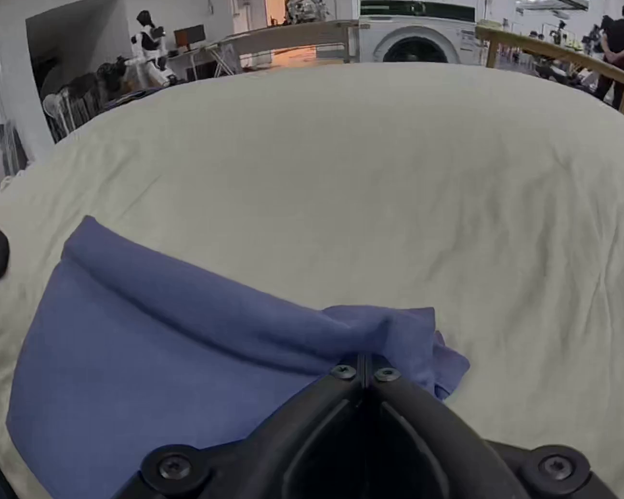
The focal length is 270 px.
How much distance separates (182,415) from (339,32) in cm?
167.9

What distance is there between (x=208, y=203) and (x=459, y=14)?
1.455 m

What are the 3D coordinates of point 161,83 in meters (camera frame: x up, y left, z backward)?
(2.177, 2.189, -2.996)

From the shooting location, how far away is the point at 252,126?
355 millimetres

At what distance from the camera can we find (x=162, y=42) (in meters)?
2.787

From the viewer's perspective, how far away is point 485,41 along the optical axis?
3.077 feet

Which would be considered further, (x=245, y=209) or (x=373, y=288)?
(x=245, y=209)

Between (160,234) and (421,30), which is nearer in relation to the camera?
(160,234)

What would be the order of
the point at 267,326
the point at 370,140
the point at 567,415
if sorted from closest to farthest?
the point at 567,415, the point at 267,326, the point at 370,140

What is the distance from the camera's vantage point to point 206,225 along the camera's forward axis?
208 millimetres

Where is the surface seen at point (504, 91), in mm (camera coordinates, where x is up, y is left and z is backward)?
(351, -408, -427)

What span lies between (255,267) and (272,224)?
0.127ft

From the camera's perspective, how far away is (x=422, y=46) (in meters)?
1.049

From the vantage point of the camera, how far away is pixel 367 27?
3.409 feet

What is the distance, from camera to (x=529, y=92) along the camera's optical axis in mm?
440

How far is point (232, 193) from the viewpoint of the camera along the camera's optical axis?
233 millimetres

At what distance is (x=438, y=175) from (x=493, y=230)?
74 mm

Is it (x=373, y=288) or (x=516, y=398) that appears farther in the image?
(x=373, y=288)

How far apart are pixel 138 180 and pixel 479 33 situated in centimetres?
154.2

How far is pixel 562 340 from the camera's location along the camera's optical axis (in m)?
0.098

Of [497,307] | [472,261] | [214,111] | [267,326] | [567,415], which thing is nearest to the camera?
[567,415]

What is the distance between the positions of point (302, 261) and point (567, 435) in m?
0.175

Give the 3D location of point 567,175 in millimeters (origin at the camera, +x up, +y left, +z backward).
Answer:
(74, -255, -185)
